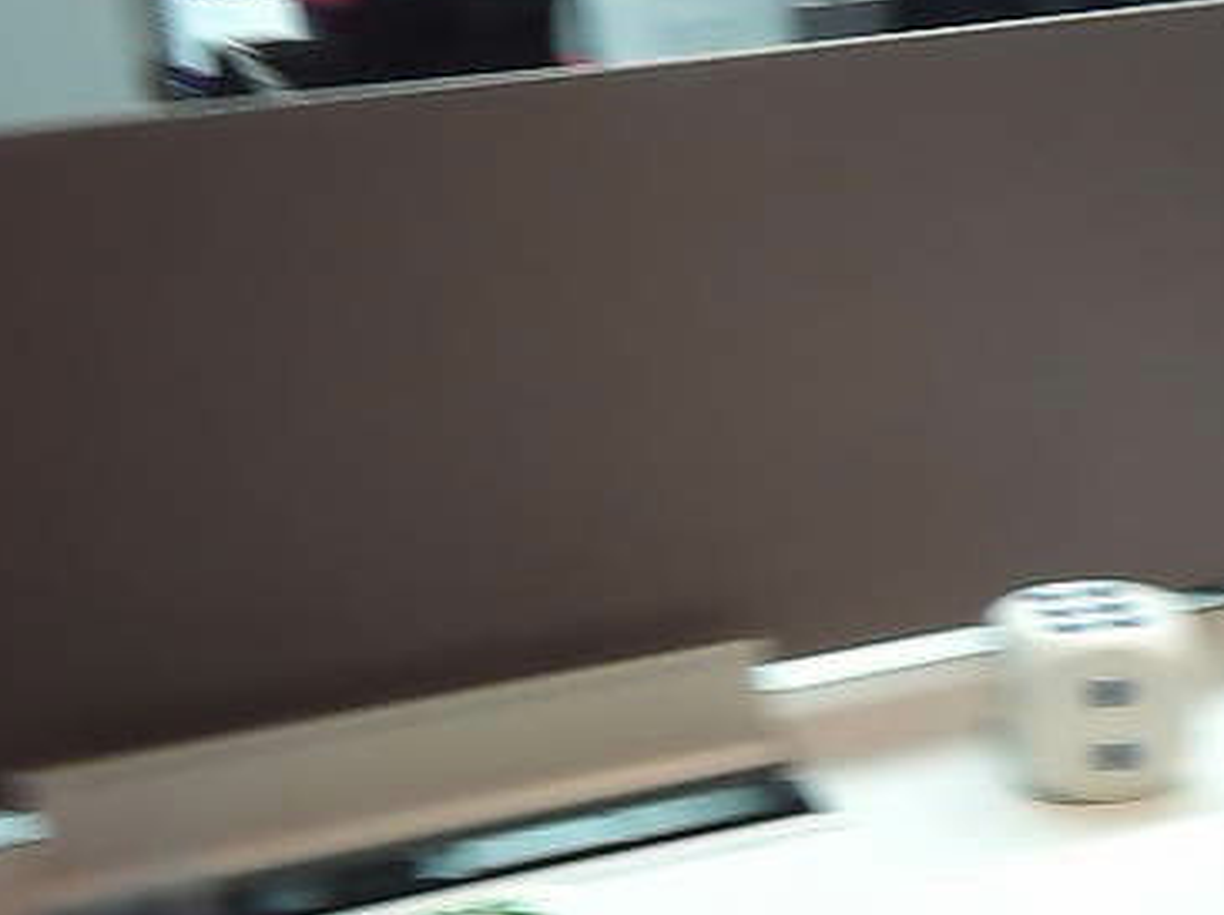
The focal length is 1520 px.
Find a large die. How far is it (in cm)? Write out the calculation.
Location: (1101, 658)
Edge pixels: (1090, 586), (1118, 799)
Span in pixels = √((1118 − 1090)² + (799 − 586)²) = 215 px
True span ≈ 10.1 cm
Depth = focal length × true span ÷ span in pixels = 1520 × 10.1 ÷ 215 = 71.4 cm
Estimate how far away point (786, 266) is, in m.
0.761
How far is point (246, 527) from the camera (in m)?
0.742
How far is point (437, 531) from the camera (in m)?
0.765
